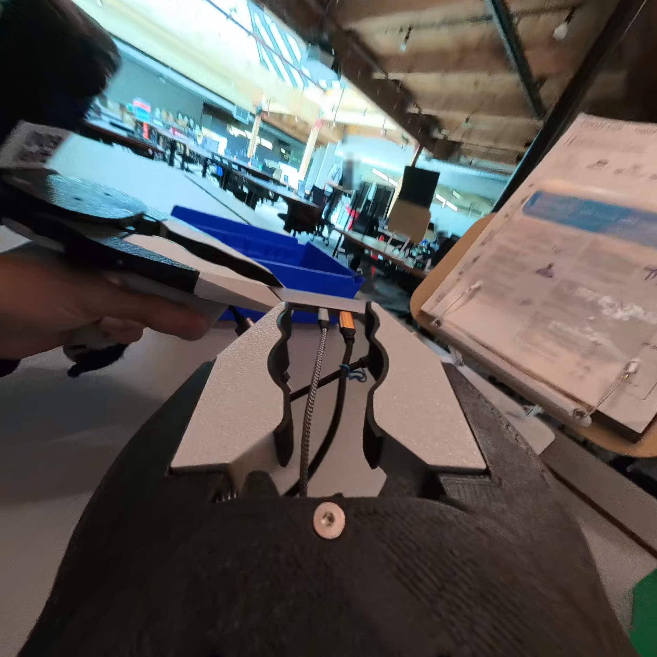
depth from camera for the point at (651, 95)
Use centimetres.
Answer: ~254.6 cm
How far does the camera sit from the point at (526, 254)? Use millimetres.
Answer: ~414 mm
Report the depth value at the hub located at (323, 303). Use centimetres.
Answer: ~20.9 cm
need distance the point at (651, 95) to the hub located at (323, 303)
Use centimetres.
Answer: ~434.8 cm
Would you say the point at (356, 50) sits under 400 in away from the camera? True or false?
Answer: true
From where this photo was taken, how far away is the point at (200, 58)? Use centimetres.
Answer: ~453.9 cm
